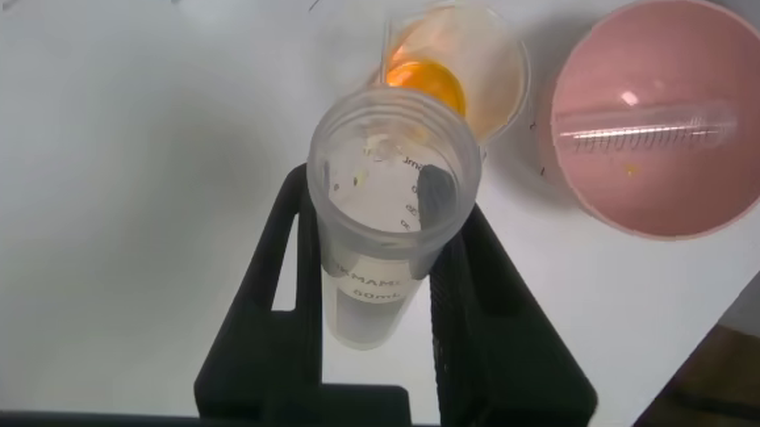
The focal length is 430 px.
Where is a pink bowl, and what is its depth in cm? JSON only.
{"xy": [668, 53], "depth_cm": 29.3}
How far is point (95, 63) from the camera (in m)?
0.319
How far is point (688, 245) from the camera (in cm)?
33.6
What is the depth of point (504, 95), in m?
0.328
